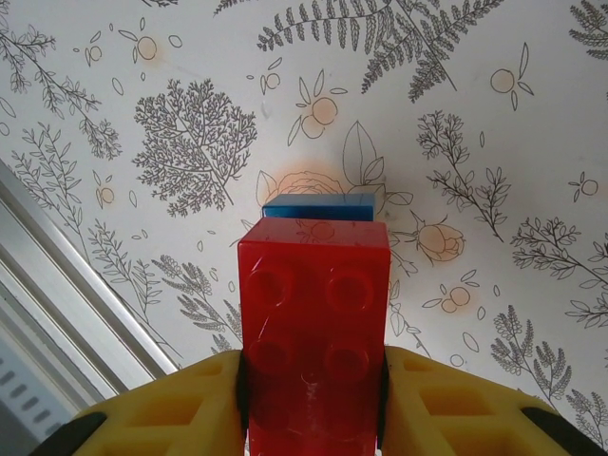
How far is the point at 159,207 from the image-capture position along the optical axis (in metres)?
0.178

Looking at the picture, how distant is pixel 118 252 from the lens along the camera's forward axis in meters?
0.190

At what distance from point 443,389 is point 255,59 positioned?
13.6 cm

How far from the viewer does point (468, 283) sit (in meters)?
0.158

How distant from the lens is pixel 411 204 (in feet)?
0.505

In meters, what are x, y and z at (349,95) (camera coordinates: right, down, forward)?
(0.017, -0.052, 0.147)

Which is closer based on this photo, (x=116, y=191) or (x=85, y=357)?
(x=116, y=191)

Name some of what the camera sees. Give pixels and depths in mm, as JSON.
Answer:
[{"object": "red brick", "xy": [313, 304], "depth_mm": 79}, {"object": "blue brick", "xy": [318, 205], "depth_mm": 105}]

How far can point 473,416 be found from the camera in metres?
0.061

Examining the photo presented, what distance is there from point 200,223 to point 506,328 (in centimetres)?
14.5

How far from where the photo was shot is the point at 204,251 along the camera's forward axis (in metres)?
0.180

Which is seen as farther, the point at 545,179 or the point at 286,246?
the point at 545,179

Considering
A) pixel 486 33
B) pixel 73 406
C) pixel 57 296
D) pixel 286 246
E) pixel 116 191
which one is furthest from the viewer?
pixel 73 406

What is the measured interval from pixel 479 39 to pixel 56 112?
0.615 ft

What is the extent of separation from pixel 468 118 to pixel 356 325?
0.333 ft

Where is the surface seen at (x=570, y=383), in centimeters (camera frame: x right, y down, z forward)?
(11.6, 6.8, 16.1)

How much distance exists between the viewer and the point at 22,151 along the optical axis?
18.5 centimetres

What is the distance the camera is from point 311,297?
0.079 meters
